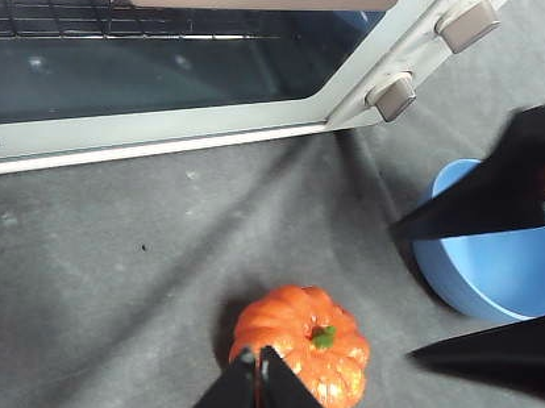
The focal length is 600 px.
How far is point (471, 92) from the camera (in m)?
0.65
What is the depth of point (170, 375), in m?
0.35
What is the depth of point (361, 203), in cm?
49.3
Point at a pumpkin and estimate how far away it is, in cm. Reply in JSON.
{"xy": [303, 346], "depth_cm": 34.5}
